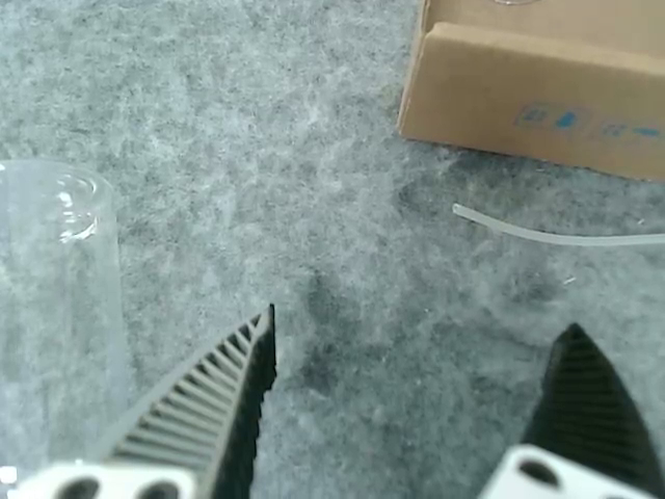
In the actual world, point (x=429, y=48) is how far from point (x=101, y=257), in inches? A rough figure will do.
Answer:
5 inches
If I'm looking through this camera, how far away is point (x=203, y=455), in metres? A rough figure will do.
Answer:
0.08 metres
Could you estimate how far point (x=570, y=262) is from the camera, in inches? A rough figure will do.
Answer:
6 inches
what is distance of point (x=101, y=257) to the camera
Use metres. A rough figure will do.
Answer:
0.15 metres
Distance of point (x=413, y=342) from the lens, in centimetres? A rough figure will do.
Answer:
14 centimetres
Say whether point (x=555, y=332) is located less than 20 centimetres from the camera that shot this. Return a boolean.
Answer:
true
